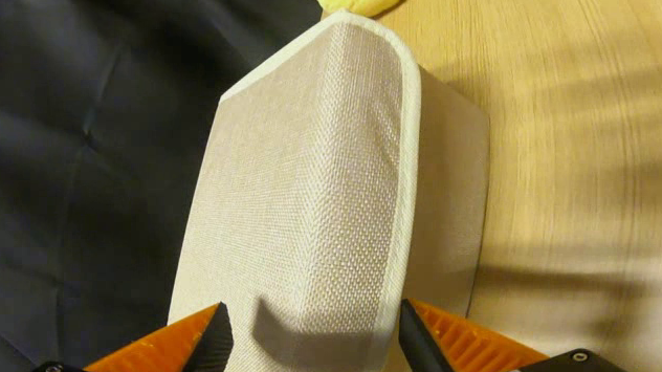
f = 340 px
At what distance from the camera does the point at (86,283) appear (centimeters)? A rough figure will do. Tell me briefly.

Measured from the camera, the point at (86,283) is 57 cm away.

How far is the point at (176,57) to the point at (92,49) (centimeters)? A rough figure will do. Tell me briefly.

Going straight from the point at (176,57) to the point at (92,49) covers 22 cm.

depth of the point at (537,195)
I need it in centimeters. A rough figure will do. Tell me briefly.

The point at (537,195) appears at a camera distance of 19 cm.

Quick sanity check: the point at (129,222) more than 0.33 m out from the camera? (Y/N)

Y

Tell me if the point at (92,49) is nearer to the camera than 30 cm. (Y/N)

N

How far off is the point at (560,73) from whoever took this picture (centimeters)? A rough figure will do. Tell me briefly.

The point at (560,73) sits 18 cm from the camera.

